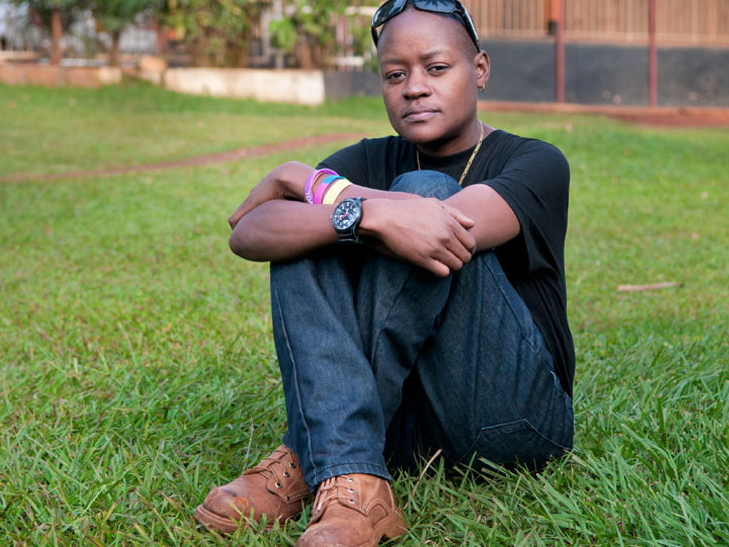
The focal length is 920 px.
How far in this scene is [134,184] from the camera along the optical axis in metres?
8.36

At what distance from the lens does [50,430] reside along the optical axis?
9.18 feet

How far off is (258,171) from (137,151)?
2068 mm

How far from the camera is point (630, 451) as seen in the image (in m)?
2.40

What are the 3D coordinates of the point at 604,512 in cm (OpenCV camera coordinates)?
(55, 55, 208)

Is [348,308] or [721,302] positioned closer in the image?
[348,308]

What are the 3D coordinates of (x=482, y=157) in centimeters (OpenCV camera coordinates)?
(32, -31, 246)

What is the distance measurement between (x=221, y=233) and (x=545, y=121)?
24.7 feet

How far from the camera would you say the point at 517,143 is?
2.41 meters

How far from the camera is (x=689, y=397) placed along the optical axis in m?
2.82

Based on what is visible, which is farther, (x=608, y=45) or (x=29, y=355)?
(x=608, y=45)

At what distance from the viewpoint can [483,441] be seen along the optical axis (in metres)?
2.18

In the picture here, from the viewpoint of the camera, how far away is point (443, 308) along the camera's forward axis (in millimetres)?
2057

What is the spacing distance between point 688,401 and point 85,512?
70.6 inches

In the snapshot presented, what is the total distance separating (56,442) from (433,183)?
1.39 meters

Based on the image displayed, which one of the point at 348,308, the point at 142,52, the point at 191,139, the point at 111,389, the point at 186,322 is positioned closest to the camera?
the point at 348,308

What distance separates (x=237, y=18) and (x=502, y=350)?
1337 cm

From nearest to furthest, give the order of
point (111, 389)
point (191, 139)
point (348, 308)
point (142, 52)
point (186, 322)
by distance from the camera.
1. point (348, 308)
2. point (111, 389)
3. point (186, 322)
4. point (191, 139)
5. point (142, 52)

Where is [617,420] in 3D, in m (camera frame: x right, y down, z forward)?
(0.73, 0.43, 2.64)

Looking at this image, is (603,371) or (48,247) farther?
(48,247)

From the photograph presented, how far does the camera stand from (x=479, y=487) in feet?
7.46

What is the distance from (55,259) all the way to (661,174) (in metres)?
6.16

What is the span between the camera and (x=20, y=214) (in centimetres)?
716
